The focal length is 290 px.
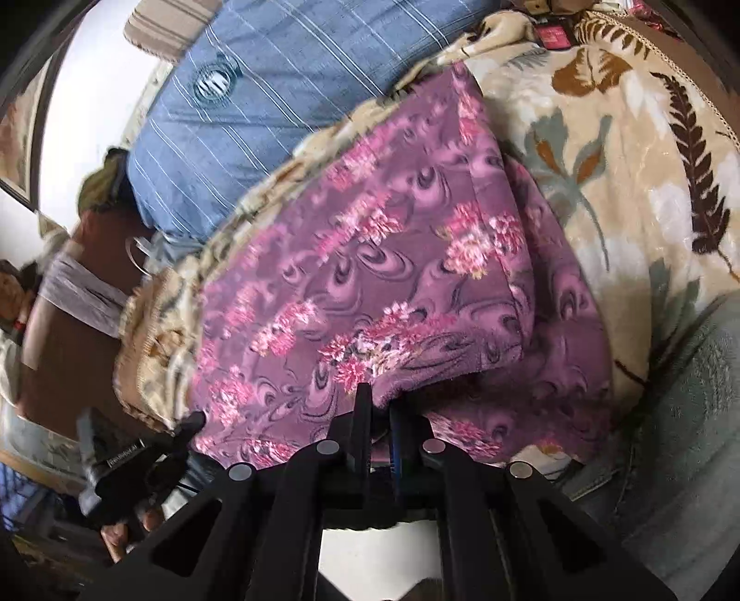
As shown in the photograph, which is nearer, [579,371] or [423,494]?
[423,494]

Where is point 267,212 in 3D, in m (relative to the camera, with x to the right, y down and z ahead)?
(-0.187, -0.181, 0.450)

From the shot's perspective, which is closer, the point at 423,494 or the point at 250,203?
the point at 423,494

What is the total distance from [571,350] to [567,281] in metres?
0.036

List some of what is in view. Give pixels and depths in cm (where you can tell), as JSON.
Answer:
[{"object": "blue pillow", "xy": [259, 93], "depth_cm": 39.6}, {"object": "fern-printed blanket", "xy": [648, 162]}]

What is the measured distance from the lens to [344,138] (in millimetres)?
381

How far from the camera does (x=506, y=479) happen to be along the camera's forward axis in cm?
6.9

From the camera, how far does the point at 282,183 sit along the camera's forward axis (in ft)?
1.506

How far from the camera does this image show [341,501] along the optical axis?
0.067 m

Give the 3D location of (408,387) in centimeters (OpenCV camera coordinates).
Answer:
(1.4, 3.0, 11.8)

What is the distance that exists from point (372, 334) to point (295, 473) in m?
0.103

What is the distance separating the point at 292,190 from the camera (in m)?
0.422

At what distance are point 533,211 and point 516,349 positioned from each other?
0.090 metres

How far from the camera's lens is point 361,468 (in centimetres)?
7.5

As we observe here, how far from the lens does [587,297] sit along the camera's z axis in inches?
4.63

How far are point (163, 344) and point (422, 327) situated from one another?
61.3cm

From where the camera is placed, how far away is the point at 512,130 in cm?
18.6

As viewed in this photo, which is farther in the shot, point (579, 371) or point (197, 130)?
point (197, 130)
